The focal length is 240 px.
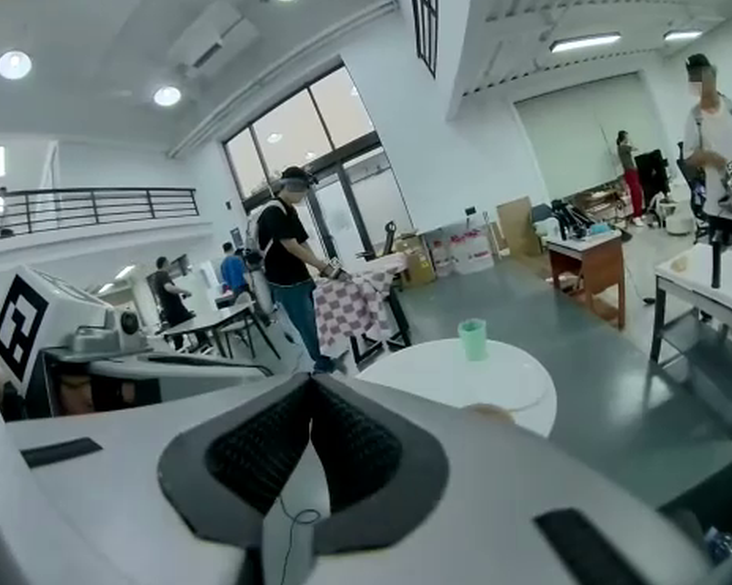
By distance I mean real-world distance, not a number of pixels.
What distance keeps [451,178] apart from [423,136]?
34.58 inches

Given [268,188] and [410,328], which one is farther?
[268,188]

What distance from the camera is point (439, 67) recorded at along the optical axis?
2.331 meters

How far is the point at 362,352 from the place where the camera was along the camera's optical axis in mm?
2257

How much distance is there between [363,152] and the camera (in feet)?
13.448

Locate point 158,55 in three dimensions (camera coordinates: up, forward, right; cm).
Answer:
(405.2, 184.5, -338.6)

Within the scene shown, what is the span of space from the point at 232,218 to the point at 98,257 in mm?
2958

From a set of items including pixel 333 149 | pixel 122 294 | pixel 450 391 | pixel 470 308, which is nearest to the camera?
pixel 450 391

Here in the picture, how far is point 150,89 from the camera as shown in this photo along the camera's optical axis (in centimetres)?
237.2

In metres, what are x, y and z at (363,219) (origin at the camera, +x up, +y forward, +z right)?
(1.414, 4.552, -0.018)

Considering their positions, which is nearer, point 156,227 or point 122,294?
point 156,227

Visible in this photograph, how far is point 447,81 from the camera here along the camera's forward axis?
2389 mm

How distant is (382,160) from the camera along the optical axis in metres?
4.092

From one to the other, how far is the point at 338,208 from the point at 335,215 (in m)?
0.146

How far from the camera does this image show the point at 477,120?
3334 mm

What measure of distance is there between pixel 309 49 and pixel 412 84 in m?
2.086

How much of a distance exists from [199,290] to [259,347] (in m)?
3.564

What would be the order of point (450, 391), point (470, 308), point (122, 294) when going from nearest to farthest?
point (450, 391) → point (470, 308) → point (122, 294)

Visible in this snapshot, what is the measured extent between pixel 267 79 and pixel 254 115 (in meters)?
0.976

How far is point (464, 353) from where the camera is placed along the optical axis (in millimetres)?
683

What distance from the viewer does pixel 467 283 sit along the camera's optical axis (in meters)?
3.170

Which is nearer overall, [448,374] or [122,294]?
[448,374]

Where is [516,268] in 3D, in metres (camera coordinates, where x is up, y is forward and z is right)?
(0.258, 2.995, 1.993)
